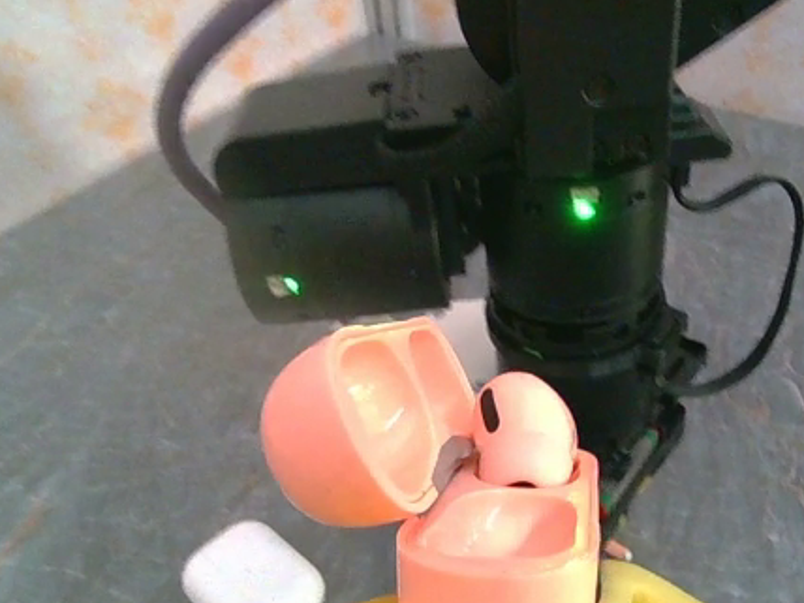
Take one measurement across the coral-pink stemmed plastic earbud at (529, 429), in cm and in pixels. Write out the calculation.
Actual span ≈ 1.4 cm
Endpoints: (478, 429), (575, 429)
Span in the image = 575 - 478 = 97 px
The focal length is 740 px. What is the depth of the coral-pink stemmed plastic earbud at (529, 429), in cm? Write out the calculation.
Depth = focal length × actual span / span in the image = 740 × 1.4 / 97 = 10.7 cm
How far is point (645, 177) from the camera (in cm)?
19.5
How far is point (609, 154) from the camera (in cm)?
17.4
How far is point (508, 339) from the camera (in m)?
0.24
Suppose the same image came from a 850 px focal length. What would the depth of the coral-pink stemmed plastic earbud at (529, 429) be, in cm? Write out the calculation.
Depth = focal length × actual span / span in the image = 850 × 1.4 / 97 = 12.3 cm
